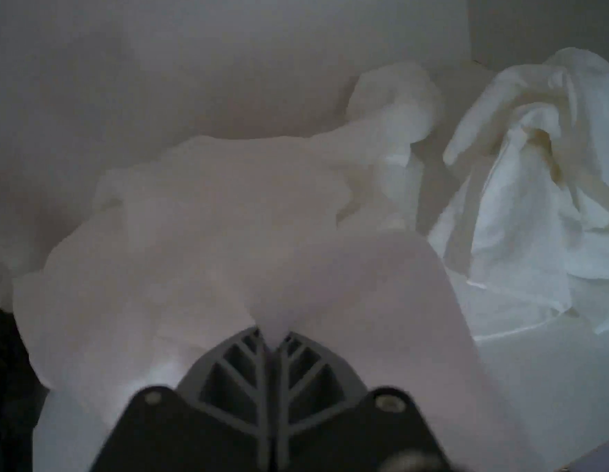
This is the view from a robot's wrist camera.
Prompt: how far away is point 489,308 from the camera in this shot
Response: 25.1 centimeters

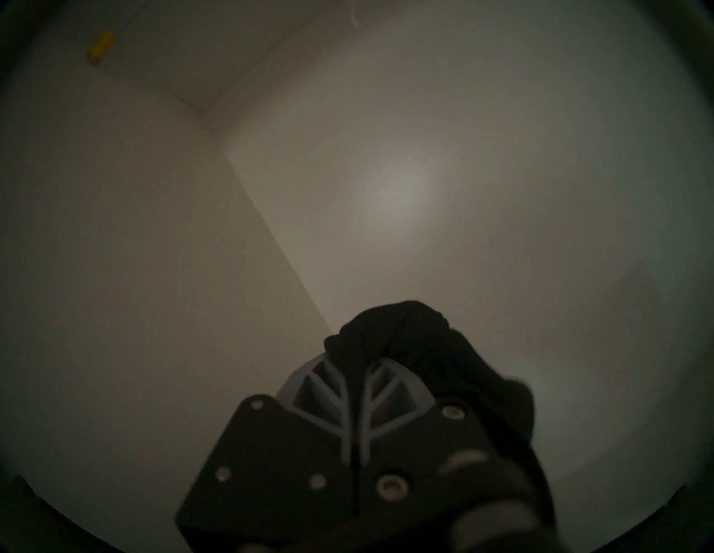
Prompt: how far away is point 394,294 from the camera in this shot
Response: 42.2 centimeters

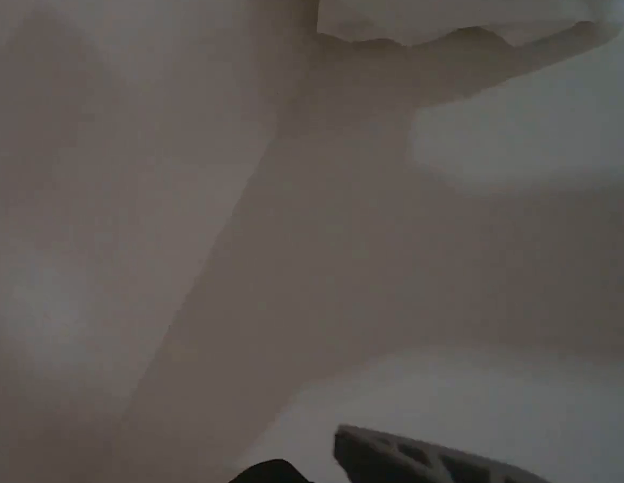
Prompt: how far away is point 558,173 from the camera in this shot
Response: 36.3 centimeters

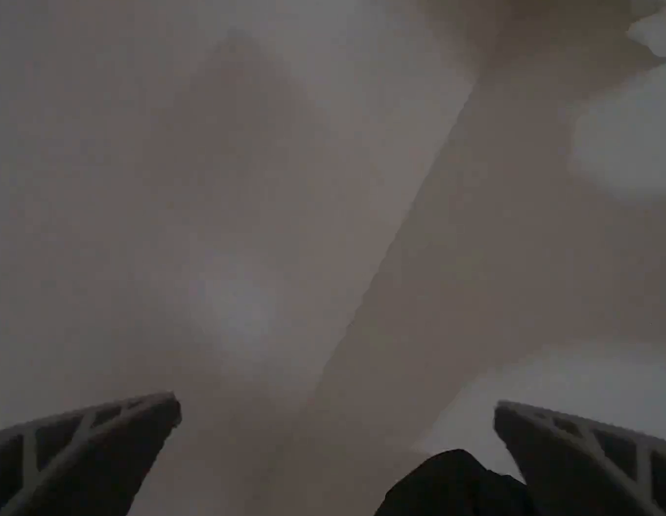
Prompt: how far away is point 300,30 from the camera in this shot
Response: 44.8 centimeters

